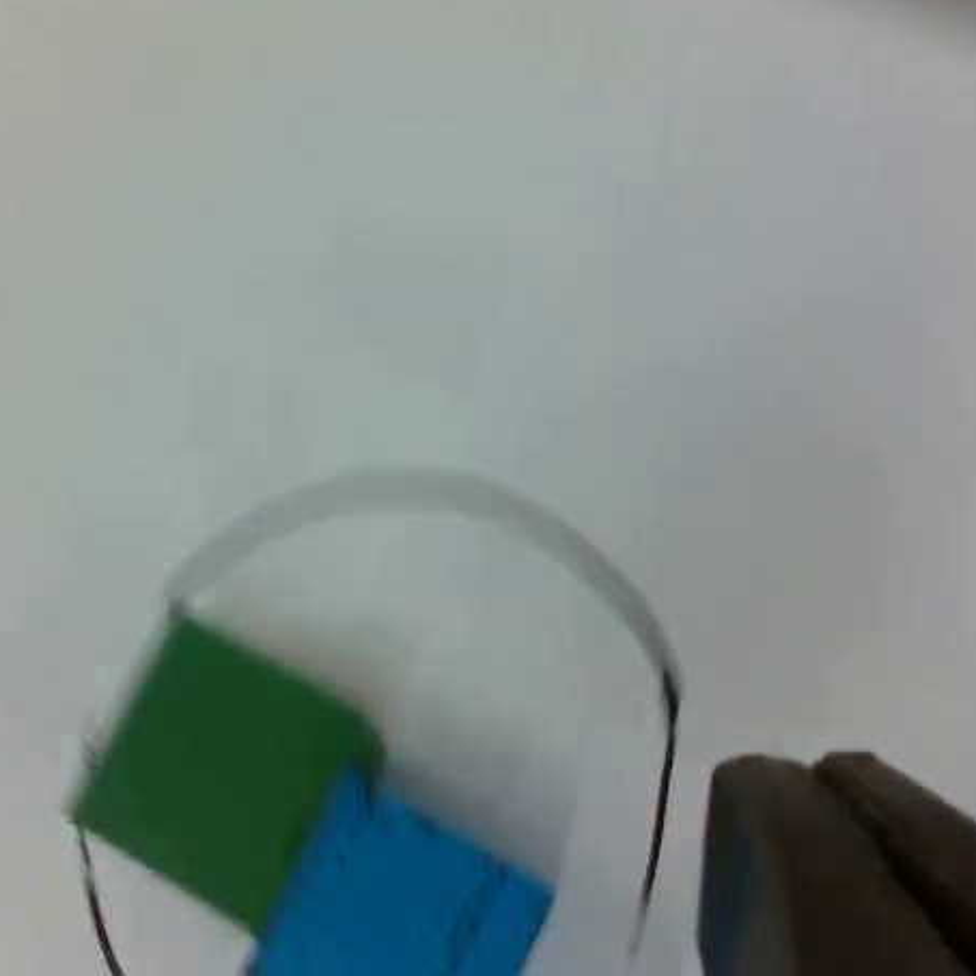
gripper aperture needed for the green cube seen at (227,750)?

4.5 cm

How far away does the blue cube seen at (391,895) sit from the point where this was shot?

25.7 cm

